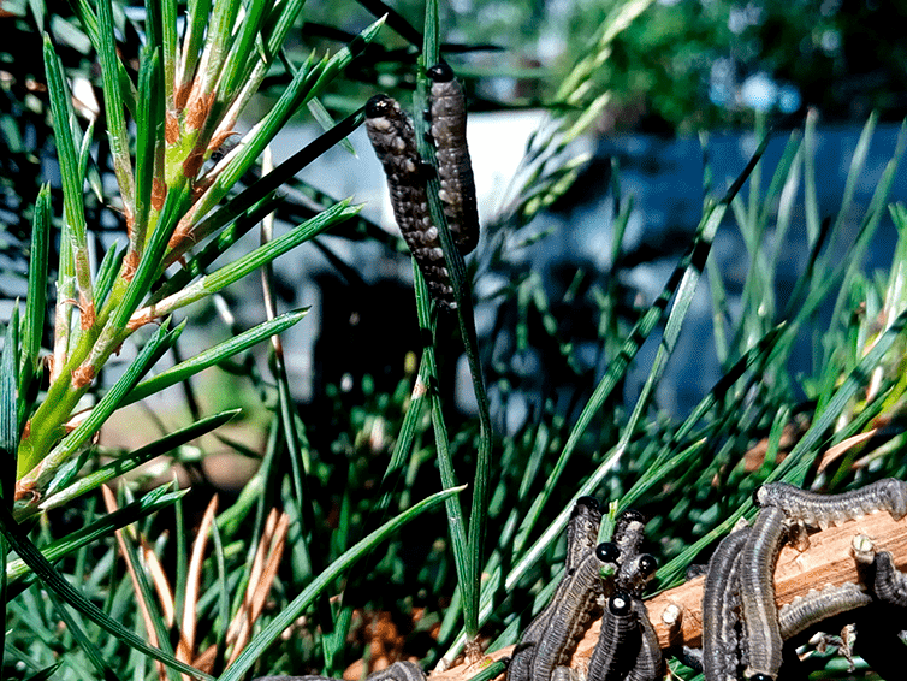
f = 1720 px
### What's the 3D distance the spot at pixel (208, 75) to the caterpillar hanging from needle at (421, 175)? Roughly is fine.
2 centimeters.

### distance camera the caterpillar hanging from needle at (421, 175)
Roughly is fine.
17 centimeters.

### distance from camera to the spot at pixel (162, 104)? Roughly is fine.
16 centimeters.

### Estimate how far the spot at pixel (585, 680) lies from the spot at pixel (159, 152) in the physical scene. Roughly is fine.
6 centimeters.

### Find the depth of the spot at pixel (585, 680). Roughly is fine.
17 centimeters.

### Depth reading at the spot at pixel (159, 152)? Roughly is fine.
16 centimeters.

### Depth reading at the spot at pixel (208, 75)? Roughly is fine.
16 centimeters.

